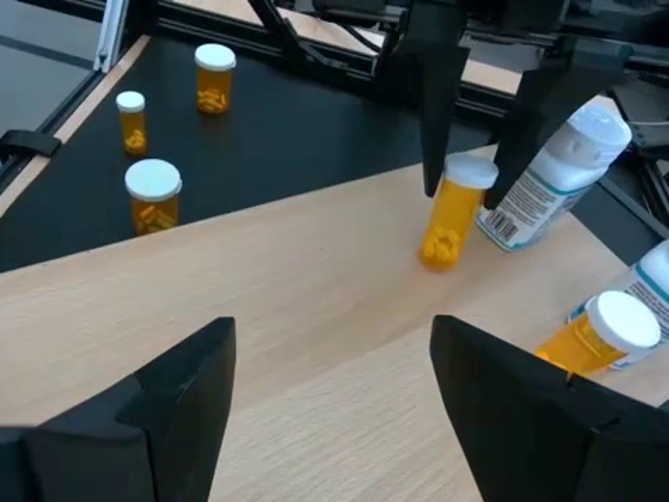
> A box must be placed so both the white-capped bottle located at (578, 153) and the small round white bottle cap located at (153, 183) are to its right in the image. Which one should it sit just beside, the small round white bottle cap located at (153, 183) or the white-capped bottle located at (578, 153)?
the small round white bottle cap
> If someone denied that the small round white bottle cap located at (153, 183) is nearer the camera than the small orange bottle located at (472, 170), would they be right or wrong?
right
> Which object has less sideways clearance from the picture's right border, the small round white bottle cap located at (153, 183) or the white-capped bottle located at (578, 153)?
the white-capped bottle
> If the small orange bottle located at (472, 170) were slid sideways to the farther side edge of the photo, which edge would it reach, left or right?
left
